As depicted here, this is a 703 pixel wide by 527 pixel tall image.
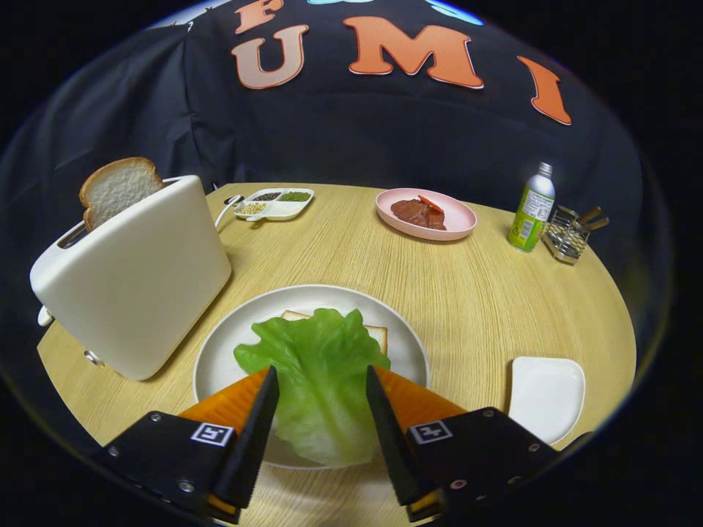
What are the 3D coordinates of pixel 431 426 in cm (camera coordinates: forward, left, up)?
(6.4, -3.2, -6.7)

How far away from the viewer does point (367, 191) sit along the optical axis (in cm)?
61.0

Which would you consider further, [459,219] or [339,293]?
[459,219]

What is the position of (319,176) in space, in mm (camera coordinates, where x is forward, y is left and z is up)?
(764, 101, 343)

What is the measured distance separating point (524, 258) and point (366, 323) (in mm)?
357

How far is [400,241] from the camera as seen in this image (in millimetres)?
403

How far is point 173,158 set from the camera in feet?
2.160

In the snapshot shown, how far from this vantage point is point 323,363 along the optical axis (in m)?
0.155

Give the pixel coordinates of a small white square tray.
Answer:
(546, 399)

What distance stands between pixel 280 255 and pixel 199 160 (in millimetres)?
811

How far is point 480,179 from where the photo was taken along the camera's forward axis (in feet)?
1.933

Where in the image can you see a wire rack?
[569, 235]

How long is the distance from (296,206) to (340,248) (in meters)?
0.179

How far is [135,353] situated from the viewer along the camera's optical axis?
0.135 m

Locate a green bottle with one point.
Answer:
(532, 208)

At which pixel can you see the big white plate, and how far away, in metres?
(221, 359), 0.179 metres

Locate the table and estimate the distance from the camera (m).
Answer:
(492, 293), 0.298 m

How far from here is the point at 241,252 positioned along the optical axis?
360 mm

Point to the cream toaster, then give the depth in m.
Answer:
(133,282), 0.136 m

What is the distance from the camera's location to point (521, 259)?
369 millimetres

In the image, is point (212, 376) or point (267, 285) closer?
point (212, 376)

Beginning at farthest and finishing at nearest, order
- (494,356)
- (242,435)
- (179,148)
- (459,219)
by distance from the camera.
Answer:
(179,148) → (459,219) → (494,356) → (242,435)

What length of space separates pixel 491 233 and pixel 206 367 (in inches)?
21.25
